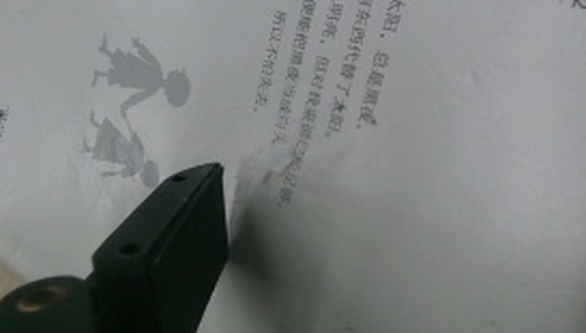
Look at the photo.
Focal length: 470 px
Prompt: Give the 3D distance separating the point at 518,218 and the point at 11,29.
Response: 14.6 cm

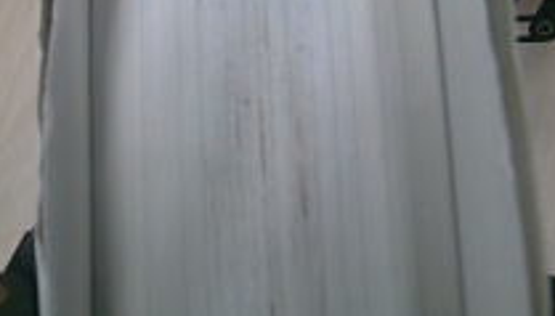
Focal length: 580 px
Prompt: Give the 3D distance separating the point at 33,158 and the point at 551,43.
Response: 24.7 cm

